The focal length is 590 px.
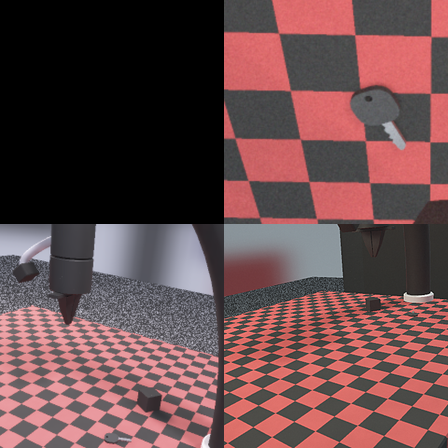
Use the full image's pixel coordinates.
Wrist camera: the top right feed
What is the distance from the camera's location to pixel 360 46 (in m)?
0.28

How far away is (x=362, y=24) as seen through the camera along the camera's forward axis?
0.27 m

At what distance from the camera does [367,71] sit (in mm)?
285

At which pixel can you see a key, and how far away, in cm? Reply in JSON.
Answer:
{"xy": [378, 110], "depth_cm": 29.7}

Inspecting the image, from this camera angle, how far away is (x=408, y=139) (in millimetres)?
314
